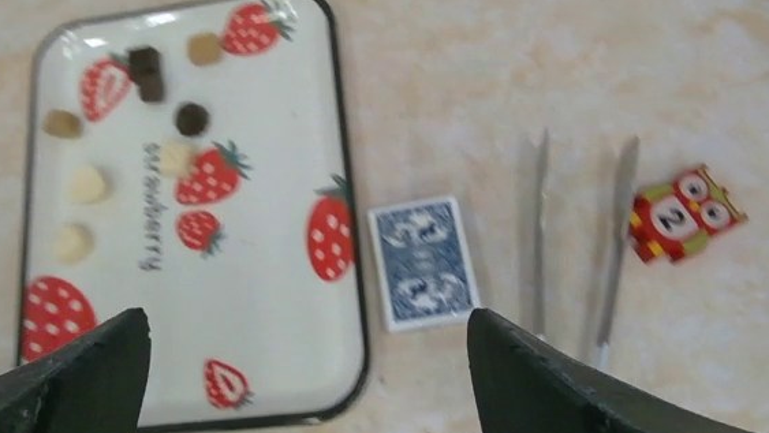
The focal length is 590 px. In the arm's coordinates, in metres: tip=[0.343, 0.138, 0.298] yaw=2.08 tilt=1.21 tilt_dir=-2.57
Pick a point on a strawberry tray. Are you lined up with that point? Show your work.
Strawberry tray: pixel (193, 224)
Going straight down, the gripper lands at: (377, 399)
Gap right in the image ≈ -0.140 m
Gap up in the image ≈ 0.134 m
Image right, in the arm's axes = (cos(yaw), sin(yaw)) = (cos(2.08), sin(2.08)) = (-0.487, 0.873)
Image up, in the arm's axes = (-sin(yaw), cos(yaw)) = (-0.873, -0.487)
Move = gap right × image right + gap up × image up = -0.140 × (-0.487, 0.873) + 0.134 × (-0.873, -0.487) = (-0.049, -0.187) m
Goal = tip + move = (0.343, 0.138) + (-0.049, -0.187) = (0.294, -0.049) m
Distance to move = √((-0.049)² + (-0.187)²) = 0.193 m
Lined up (within 0.02 m)? 0.193 ≥ 0.02, so no
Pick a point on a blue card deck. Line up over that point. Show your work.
Blue card deck: pixel (430, 295)
Going straight down, the gripper lands at: (377, 399)
Gap right in the image ≈ 0.040 m
Gap up in the image ≈ 0.068 m
Image right, in the arm's axes = (cos(yaw), sin(yaw)) = (cos(2.08), sin(2.08)) = (-0.487, 0.873)
Image up, in the arm's axes = (-sin(yaw), cos(yaw)) = (-0.873, -0.487)
Move = gap right × image right + gap up × image up = 0.040 × (-0.487, 0.873) + 0.068 × (-0.873, -0.487) = (-0.079, 0.002) m
Goal = tip + move = (0.343, 0.138) + (-0.079, 0.002) = (0.264, 0.140) m
Distance to move = √((-0.079)² + 0.002²) = 0.079 m
Lined up before the move (within 0.02 m)? 0.079 ≥ 0.02, so no
